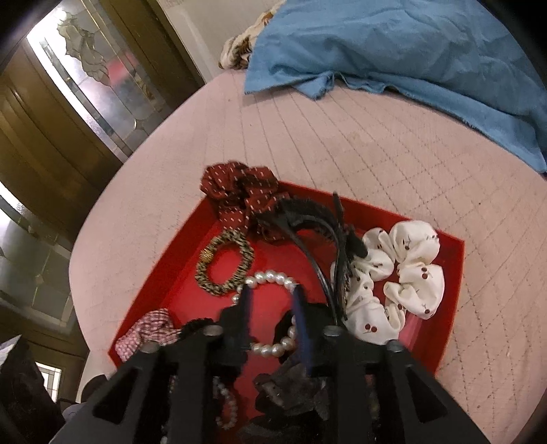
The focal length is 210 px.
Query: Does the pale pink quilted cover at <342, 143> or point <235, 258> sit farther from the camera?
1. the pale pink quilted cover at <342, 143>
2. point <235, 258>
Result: 1
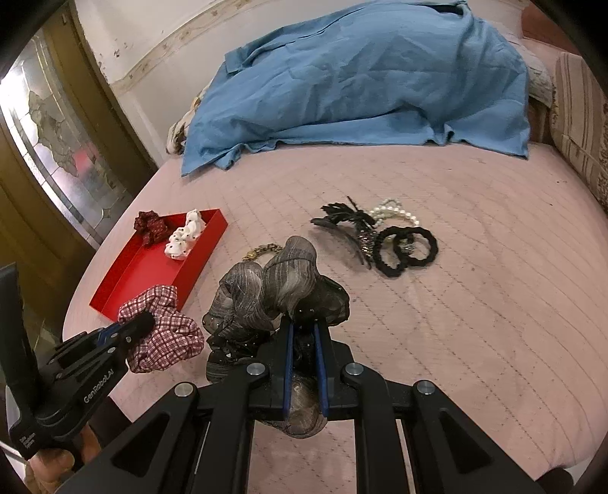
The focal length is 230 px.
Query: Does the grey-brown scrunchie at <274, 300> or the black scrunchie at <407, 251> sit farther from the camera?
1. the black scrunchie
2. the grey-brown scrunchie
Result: 1
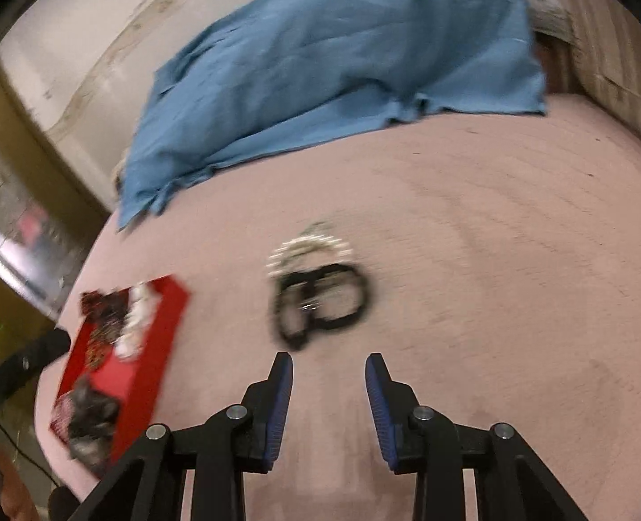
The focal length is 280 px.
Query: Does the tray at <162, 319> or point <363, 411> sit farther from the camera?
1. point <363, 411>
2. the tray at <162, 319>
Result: 2
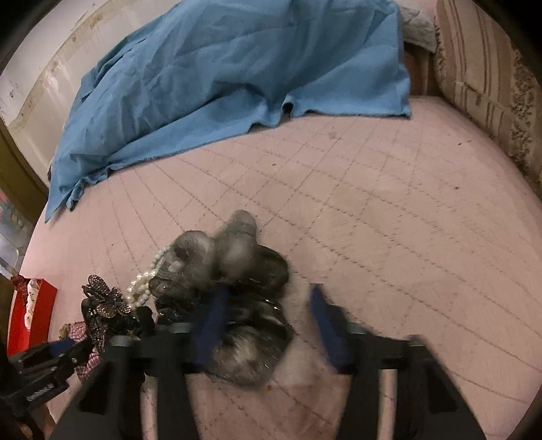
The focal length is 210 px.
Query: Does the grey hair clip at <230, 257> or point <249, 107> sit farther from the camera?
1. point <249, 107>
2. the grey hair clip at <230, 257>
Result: 1
